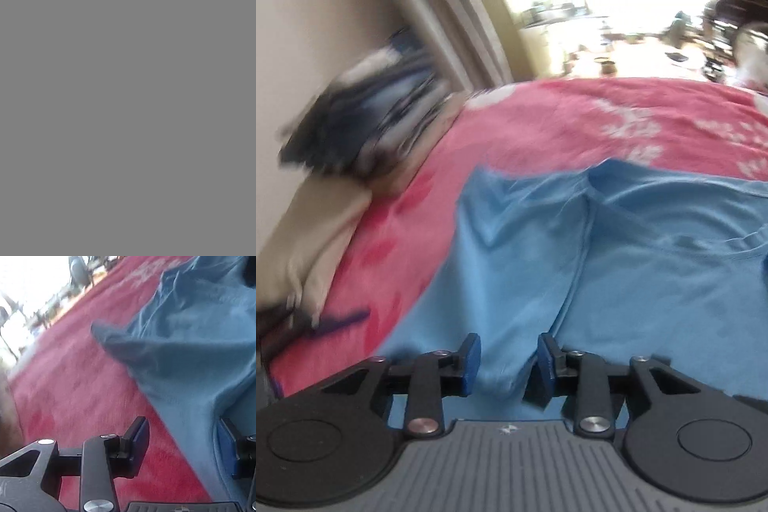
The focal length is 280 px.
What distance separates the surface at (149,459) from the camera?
approximately 200 mm
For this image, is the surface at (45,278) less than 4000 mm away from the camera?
yes
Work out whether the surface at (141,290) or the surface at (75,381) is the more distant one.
the surface at (141,290)
